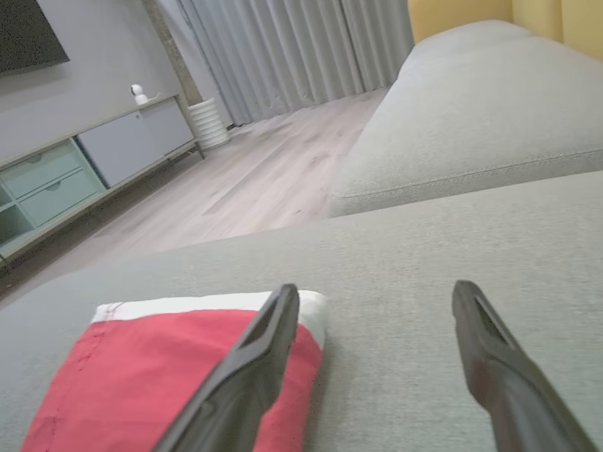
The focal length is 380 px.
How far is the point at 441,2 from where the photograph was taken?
234.1cm

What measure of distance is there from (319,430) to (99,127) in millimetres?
2599

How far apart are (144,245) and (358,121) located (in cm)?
153.6

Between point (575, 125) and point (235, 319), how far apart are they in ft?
1.71

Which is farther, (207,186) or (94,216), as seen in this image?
(94,216)

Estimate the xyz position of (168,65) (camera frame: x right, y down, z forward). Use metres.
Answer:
(-1.047, -1.281, 3.438)

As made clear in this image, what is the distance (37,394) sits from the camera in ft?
1.04

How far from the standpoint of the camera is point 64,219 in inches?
85.10

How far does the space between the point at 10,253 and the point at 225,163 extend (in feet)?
4.27

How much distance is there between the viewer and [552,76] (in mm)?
682

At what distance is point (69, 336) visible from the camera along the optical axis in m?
0.39

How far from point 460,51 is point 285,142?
1606 millimetres

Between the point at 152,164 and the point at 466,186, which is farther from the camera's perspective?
the point at 152,164

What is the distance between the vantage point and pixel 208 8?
12.256 feet

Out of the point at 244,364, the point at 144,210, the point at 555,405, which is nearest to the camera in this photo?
the point at 555,405

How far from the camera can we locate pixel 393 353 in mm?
204

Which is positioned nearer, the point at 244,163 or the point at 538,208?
the point at 538,208

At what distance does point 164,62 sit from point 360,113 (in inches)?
66.29

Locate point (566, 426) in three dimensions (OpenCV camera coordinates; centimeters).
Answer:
(4.4, 3.4, 5.5)

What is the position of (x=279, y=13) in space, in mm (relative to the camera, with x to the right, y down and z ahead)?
(-167, -1818, 3545)

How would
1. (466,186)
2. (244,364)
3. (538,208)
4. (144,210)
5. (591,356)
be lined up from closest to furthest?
(244,364) → (591,356) → (538,208) → (466,186) → (144,210)

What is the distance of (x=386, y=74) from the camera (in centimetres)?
345.5

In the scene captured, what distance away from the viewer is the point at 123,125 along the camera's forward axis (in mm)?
2581
